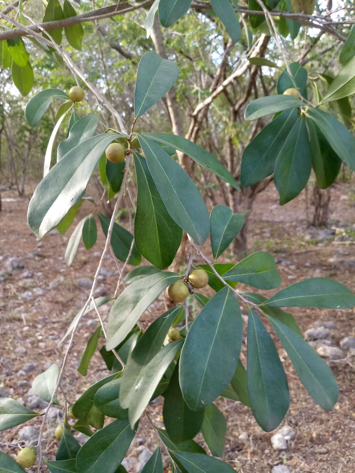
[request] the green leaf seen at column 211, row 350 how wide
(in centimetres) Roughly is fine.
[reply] Around 4 centimetres.
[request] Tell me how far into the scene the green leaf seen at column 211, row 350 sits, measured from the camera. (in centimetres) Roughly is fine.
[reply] Around 34 centimetres.
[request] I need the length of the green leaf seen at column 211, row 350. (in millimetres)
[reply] Around 100 millimetres.
